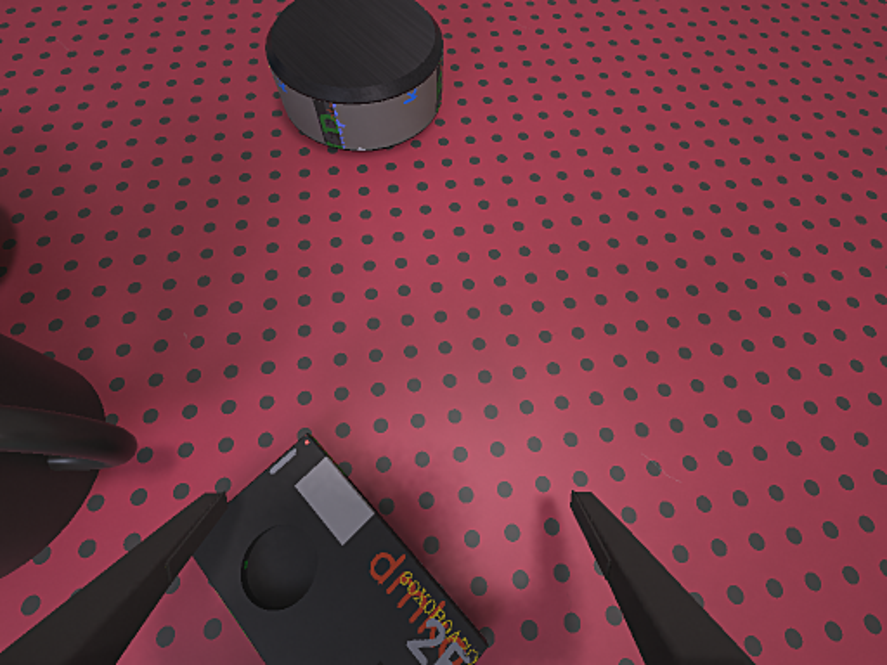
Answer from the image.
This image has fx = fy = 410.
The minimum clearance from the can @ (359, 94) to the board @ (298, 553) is 14.0 centimeters.
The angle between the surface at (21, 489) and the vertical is 3 deg.
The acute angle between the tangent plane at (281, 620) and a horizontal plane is 0 deg.
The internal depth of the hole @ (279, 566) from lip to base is 0.5 centimeters.
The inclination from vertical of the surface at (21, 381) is 3 deg.
